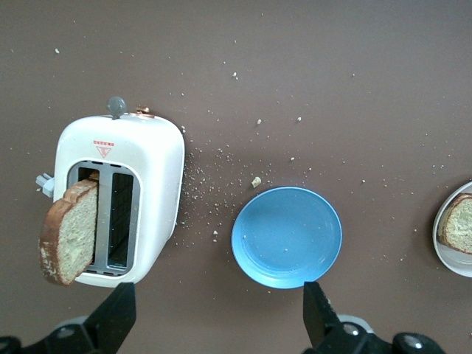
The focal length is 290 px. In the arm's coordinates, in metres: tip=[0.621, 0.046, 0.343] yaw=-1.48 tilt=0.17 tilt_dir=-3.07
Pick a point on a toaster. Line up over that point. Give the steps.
Toaster: at (135, 151)
Where the gripper would land: (232, 165)
Error right in the image ≈ -0.109 m
Error up in the image ≈ 0.051 m
Image right, in the arm's axes = (cos(yaw), sin(yaw)) = (cos(-1.48), sin(-1.48)) = (0.091, -0.996)
Image up, in the arm's axes = (-sin(yaw), cos(yaw)) = (0.996, 0.091)
Move = error right × image right + error up × image up = -0.109 × (0.091, -0.996) + 0.051 × (0.996, 0.091) = (0.041, 0.113) m
New position = tip + move = (0.621, 0.046) + (0.041, 0.113) = (0.662, 0.159) m
Length of the move = √(0.041² + 0.113²) = 0.120 m
Lined up before the move (within 0.02 m)? 0.120 ≥ 0.02, so no
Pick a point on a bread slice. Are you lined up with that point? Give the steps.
Bread slice: at (68, 235)
Where the gripper would land: (232, 165)
Error right in the image ≈ -0.171 m
Error up in the image ≈ -0.030 m
Image right, in the arm's axes = (cos(yaw), sin(yaw)) = (cos(-1.48), sin(-1.48)) = (0.091, -0.996)
Image up, in the arm's axes = (-sin(yaw), cos(yaw)) = (0.996, 0.091)
Move = error right × image right + error up × image up = -0.171 × (0.091, -0.996) + (-0.030) × (0.996, 0.091) = (-0.045, 0.168) m
New position = tip + move = (0.621, 0.046) + (-0.045, 0.168) = (0.576, 0.214) m
Length of the move = √((-0.045)² + 0.168²) = 0.174 m
Lined up (within 0.02 m)? 0.174 ≥ 0.02, so no
